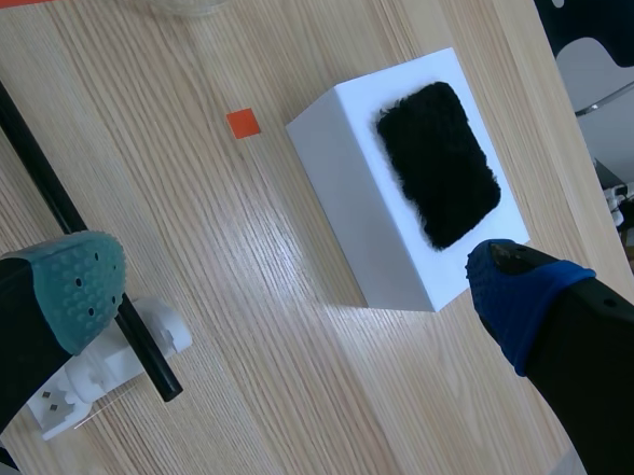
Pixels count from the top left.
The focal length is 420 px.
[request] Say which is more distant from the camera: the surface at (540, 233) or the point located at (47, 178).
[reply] the surface at (540, 233)
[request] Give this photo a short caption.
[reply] Gripper above a wooden tabletop
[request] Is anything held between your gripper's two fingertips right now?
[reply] No, the fingertips are wide apart with nothing gripped between them.
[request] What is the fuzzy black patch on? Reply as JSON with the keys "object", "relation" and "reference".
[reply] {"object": "fuzzy black patch", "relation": "on", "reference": "white box"}
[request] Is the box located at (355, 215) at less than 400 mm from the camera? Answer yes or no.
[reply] yes
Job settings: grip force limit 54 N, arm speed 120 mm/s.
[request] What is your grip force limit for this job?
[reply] 54 N
